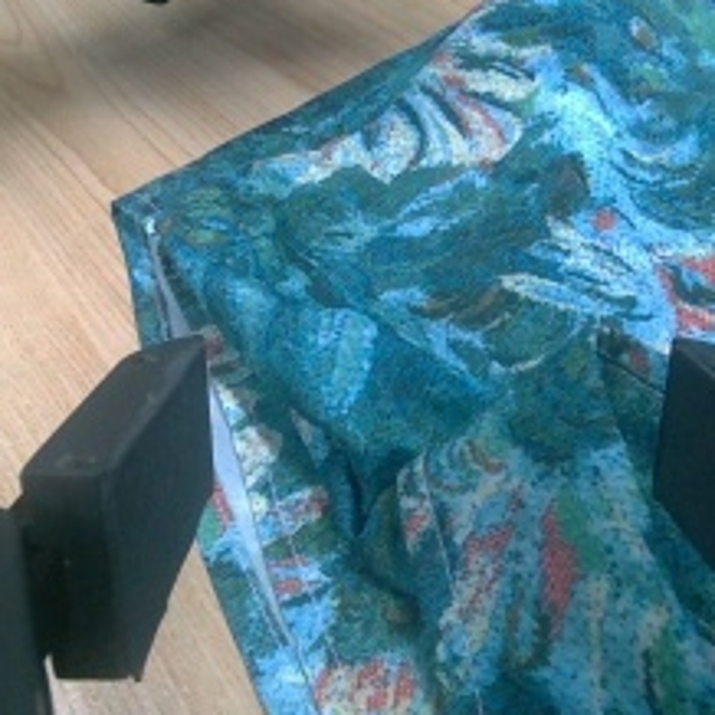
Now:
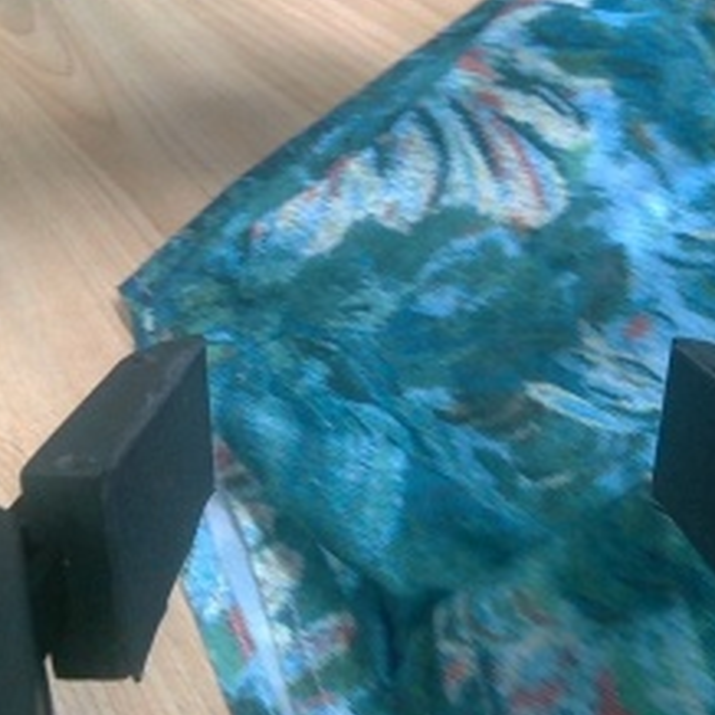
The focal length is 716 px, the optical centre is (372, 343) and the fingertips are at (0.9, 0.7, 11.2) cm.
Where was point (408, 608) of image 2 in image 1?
[371, 465]
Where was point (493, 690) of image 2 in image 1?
[449, 540]
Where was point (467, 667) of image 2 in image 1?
[425, 519]
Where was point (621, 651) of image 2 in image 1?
[565, 488]
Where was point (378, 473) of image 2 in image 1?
[348, 340]
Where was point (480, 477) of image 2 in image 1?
[454, 363]
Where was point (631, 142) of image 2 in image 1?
[572, 77]
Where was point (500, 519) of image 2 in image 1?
[465, 385]
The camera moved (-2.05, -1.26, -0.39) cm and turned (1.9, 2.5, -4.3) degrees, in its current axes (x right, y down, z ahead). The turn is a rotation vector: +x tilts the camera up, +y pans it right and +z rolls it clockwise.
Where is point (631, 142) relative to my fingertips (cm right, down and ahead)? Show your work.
Match in image 1: (572, 77)
Lens distortion: small
Without the rotation = (572, 77) rotated by (-1.9, -2.5, 4.3) degrees = (555, 121)
Disparity in x = 555 − 631 = -76 px
Pixels from centre = 555 − 372 = 183 px
Depth = (focal length × move right − pixels from centre × move ahead) / disparity = (716 × (-2.05) − 183 × (-0.39)) / (-76) = (-1467.8 − (-71.37)) / (-76) = -1396.43 / (-76) = 18.4 cm
Right of the camera = (x − centre x) × depth / focal length = (631 − 372) × 18.4 / 716 = 6.7 cm
Down from the camera = (y − centre y) × depth / focal length = (142 − 343) × 18.4 / 716 = -5.2 cm
Offset = (right, down, depth) − fingertips = (6.7, -5.2, 18.4) − (0.9, 0.7, 11.2) = (5.8, -5.9, 7.2) cm
Between the fingers? no
